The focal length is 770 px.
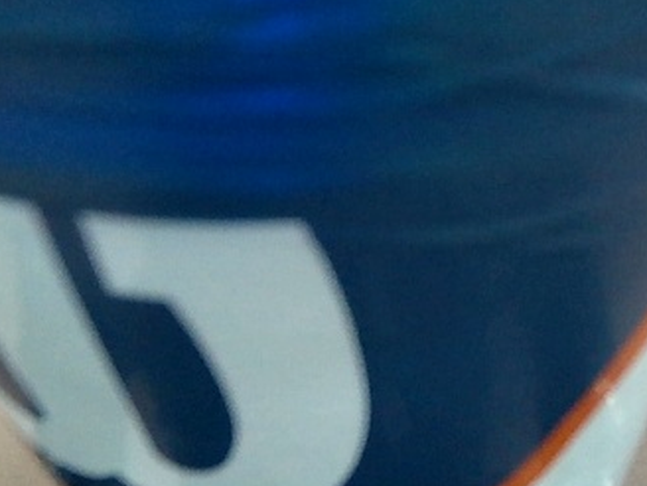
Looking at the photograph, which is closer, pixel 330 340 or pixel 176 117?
pixel 330 340

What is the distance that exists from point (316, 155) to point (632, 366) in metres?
0.094

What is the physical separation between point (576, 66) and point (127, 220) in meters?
0.114

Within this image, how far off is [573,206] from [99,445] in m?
0.101

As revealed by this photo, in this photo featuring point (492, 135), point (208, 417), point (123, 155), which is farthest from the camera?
point (492, 135)

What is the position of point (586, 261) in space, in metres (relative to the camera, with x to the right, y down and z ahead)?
(0.055, 0.004, 0.154)

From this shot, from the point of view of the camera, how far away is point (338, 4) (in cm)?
14.5

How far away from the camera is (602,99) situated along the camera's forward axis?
173mm

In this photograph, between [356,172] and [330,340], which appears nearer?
[330,340]

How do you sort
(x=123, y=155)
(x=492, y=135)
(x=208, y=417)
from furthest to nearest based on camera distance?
(x=492, y=135) → (x=123, y=155) → (x=208, y=417)

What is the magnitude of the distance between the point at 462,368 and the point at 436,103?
0.056 metres

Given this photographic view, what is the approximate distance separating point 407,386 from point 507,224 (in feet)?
0.162

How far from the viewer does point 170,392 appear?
0.103 metres

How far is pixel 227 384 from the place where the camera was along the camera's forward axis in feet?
0.334

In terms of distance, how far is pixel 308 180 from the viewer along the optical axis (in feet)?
0.402

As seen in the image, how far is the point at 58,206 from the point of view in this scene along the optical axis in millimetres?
117

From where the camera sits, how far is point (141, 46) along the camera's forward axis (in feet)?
0.431

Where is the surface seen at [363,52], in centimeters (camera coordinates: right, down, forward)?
(0.8, -3.5, 14.1)

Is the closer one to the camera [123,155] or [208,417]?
[208,417]

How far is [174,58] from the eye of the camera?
131mm

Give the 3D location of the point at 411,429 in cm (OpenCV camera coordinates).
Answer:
(1.2, 2.5, 10.2)

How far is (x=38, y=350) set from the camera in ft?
0.367
